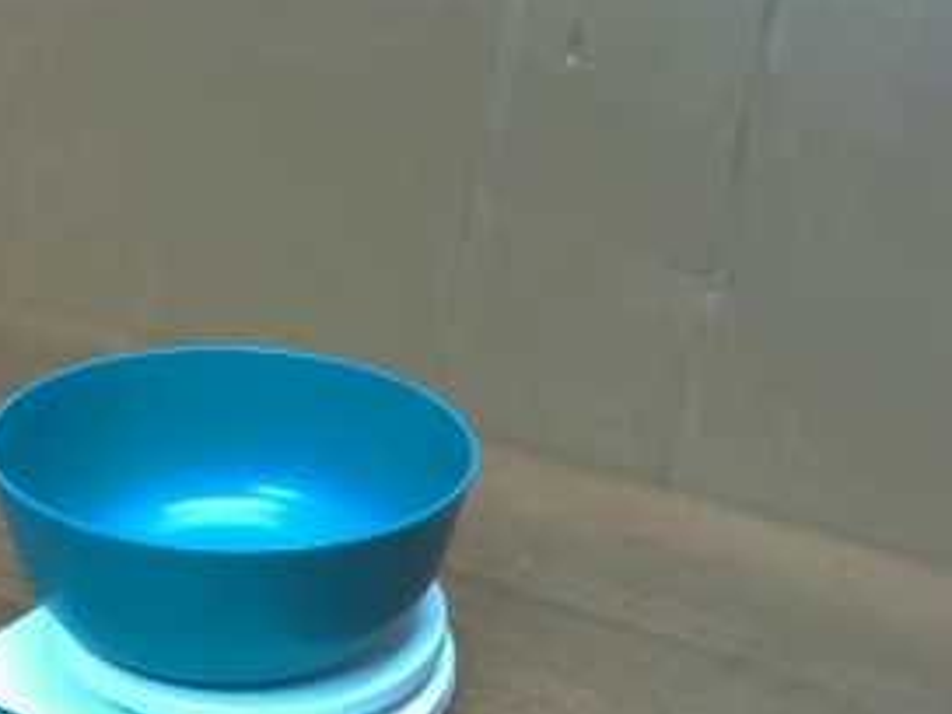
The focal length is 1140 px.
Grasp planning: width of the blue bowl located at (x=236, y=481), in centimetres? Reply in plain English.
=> Edge to edge, the blue bowl located at (x=236, y=481) spans 13.8 centimetres.
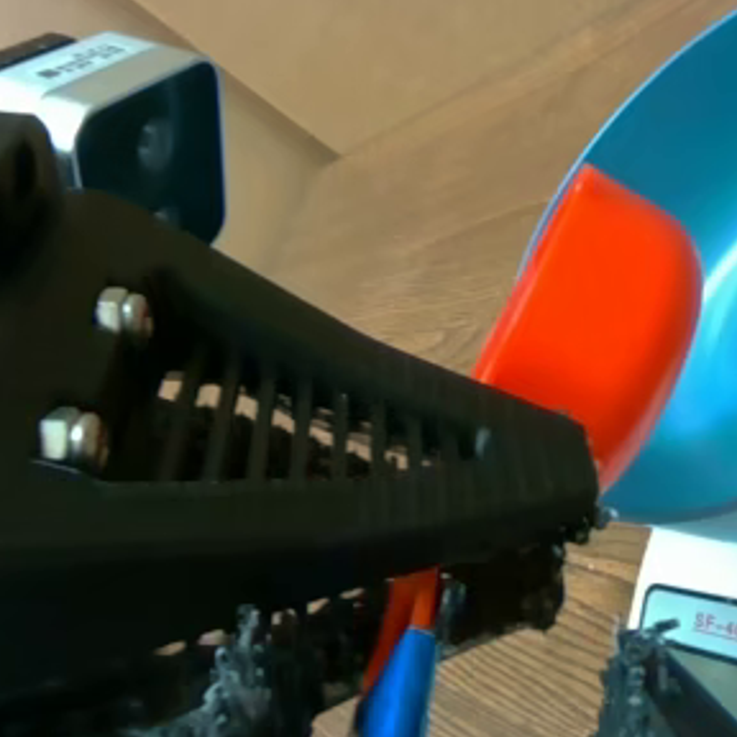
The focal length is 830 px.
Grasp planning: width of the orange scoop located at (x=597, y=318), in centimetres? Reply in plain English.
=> Edge to edge, the orange scoop located at (x=597, y=318) spans 2.7 centimetres.
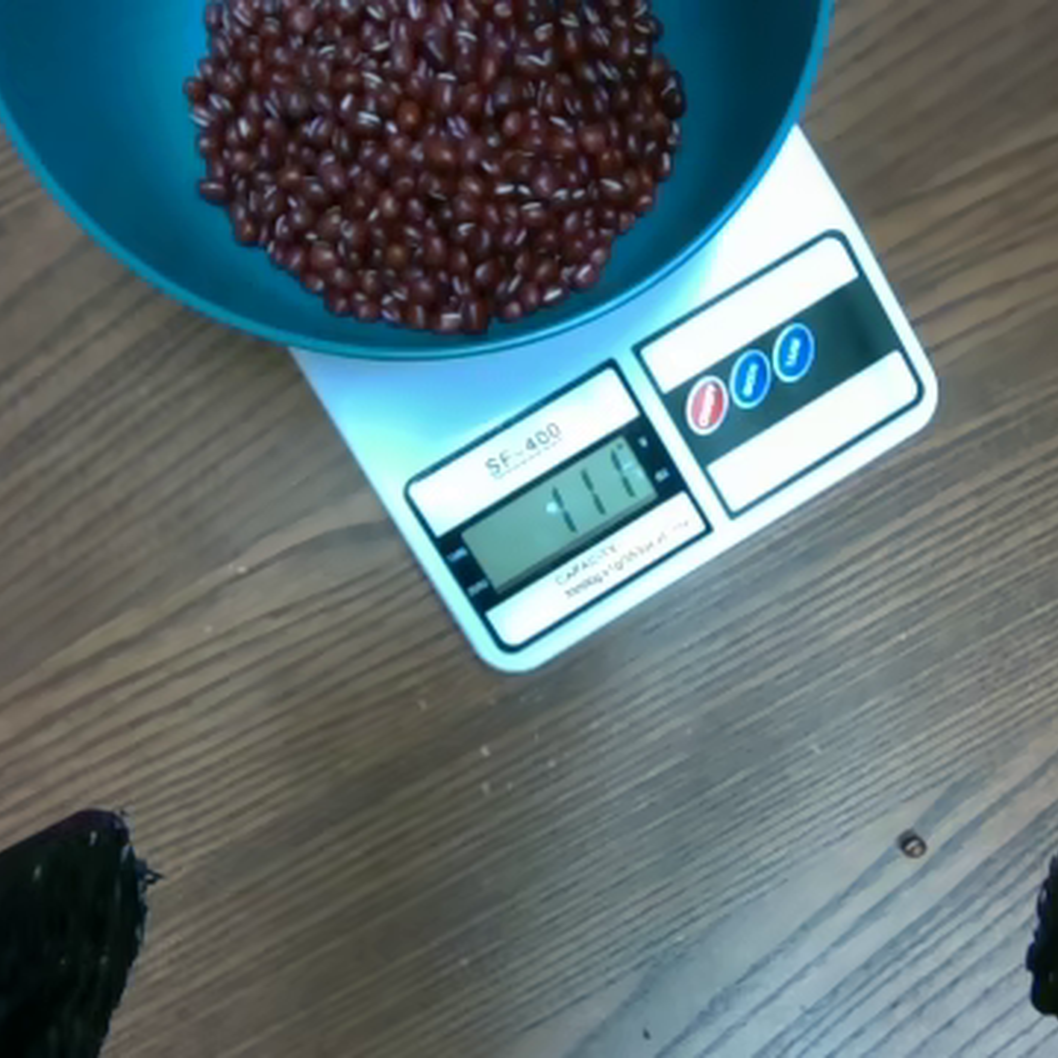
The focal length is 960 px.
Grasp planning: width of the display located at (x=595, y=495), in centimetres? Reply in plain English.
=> Edge to edge, the display located at (x=595, y=495) spans 2.0 centimetres.
